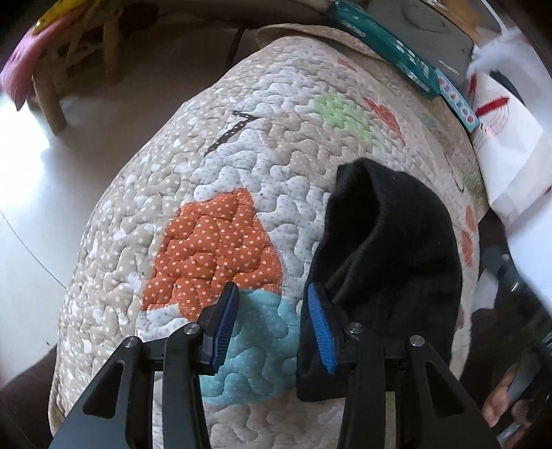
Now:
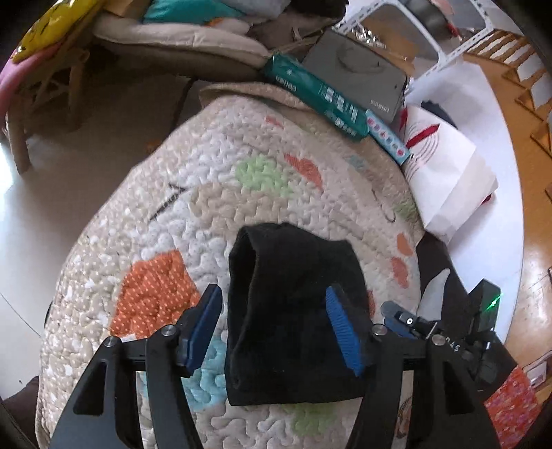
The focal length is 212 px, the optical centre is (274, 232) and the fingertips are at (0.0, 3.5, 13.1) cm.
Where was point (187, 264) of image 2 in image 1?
[258, 208]
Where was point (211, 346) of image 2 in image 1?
[283, 322]
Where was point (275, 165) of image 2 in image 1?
[355, 106]
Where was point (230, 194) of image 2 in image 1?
[311, 128]
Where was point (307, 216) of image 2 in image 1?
[392, 167]
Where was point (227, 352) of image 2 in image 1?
[300, 331]
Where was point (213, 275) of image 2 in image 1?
[293, 224]
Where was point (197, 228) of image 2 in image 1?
[272, 163]
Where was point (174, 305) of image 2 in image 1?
[237, 263]
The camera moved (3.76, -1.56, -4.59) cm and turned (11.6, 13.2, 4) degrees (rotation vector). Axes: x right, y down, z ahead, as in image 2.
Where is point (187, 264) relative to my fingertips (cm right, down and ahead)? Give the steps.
In image 1: (258, 208)
Lens distortion: too large to triangulate
Depth by eye ≈ 18.5 cm
Right of the camera ≈ -8.1 cm
Down from the camera ≈ 3.1 cm
From the fingertips = (right, down, depth) − fingertips = (-8.1, 3.1, 18.5) − (0.0, 3.5, 13.1) = (-8.1, -0.4, 5.4) cm
Between the fingers? no
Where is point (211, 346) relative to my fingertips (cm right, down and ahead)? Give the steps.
In image 1: (283, 322)
Lens distortion: too large to triangulate
Depth by eye ≈ 16.1 cm
Right of the camera ≈ -5.5 cm
Down from the camera ≈ 10.0 cm
From the fingertips = (right, down, depth) − fingertips = (-5.5, 10.0, 16.1) − (0.0, 3.5, 13.1) = (-5.5, 6.5, 3.0) cm
Between the fingers? no
